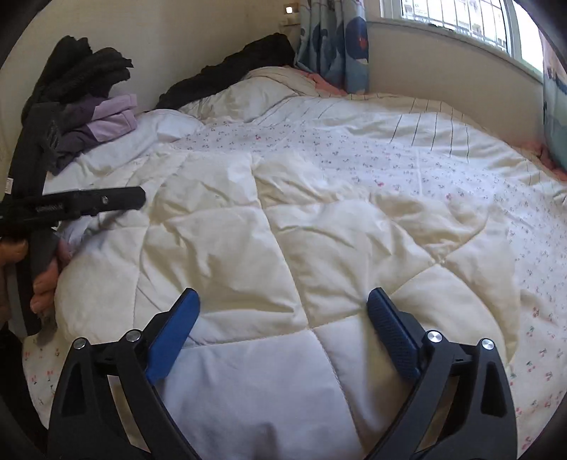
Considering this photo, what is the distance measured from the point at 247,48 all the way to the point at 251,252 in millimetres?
1055

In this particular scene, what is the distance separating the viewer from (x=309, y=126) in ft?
1.756

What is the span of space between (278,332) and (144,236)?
11.6 cm

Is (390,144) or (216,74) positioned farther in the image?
(216,74)

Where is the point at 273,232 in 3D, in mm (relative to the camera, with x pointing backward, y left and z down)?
(-136, 6, 1)

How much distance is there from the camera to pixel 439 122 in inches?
17.71

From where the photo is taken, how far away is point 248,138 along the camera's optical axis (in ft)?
1.696

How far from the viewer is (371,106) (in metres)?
0.607

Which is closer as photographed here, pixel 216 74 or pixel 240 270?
pixel 240 270

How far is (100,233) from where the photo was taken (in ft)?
0.450

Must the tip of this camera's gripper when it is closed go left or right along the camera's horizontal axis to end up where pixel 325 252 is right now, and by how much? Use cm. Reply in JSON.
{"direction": "right", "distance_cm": 2.3}

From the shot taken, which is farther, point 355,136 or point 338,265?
point 355,136

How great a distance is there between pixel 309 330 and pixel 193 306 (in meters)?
0.056

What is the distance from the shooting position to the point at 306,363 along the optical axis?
3.16 inches

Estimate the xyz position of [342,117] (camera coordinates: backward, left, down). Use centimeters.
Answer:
(-55.0, -17.3, -32.5)

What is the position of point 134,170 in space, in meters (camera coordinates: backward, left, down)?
(-0.257, 0.214, -0.087)

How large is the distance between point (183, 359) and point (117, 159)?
51.6 centimetres

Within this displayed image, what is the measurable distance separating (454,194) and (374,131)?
300 millimetres

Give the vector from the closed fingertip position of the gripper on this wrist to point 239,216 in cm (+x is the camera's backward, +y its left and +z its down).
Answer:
(-1.7, 3.0, -4.6)

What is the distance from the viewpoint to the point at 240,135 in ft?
1.757

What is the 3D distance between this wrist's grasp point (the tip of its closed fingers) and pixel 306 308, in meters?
0.032

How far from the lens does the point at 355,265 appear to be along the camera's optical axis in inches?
4.55

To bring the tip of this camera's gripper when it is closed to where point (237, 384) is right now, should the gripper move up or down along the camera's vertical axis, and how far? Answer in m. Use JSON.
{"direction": "down", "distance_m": 0.028}

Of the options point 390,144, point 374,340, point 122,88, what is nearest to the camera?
point 374,340

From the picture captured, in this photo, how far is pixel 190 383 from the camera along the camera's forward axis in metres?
0.072

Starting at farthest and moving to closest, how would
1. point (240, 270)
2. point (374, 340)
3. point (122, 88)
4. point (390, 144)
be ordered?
point (122, 88) → point (390, 144) → point (240, 270) → point (374, 340)

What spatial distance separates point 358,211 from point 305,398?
12.5cm
